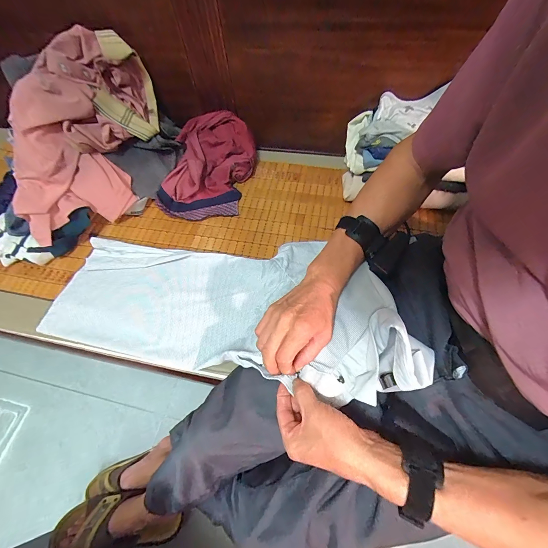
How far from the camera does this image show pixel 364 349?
34.8 cm

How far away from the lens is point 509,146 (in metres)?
0.232

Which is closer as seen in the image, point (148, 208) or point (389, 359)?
point (389, 359)

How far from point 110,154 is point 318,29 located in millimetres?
500

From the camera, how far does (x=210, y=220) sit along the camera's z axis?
63.2 cm

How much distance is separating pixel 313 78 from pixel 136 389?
0.971 meters

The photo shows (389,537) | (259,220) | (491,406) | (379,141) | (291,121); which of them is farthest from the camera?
(291,121)

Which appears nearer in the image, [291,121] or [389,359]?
[389,359]

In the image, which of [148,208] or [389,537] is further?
[148,208]

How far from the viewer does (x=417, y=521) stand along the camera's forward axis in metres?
0.241

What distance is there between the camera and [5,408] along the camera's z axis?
84.1 centimetres

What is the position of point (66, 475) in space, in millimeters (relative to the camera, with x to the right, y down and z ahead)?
(-574, 560, 763)

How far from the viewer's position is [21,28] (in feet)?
2.143

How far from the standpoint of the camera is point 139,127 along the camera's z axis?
60.7 cm

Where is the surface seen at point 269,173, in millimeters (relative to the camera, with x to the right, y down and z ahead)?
(-11, -257, 707)

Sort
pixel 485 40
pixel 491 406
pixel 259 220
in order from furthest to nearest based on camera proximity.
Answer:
pixel 259 220 → pixel 491 406 → pixel 485 40

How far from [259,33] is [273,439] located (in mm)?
778

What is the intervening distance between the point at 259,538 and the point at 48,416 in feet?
2.605

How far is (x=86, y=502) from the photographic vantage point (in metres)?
0.642

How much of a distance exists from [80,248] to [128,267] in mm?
139

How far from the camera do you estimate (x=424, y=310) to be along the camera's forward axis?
0.335m

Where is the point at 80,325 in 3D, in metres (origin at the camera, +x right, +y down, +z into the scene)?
(-0.354, 0.094, 0.505)

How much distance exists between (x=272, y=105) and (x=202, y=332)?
1.901 feet
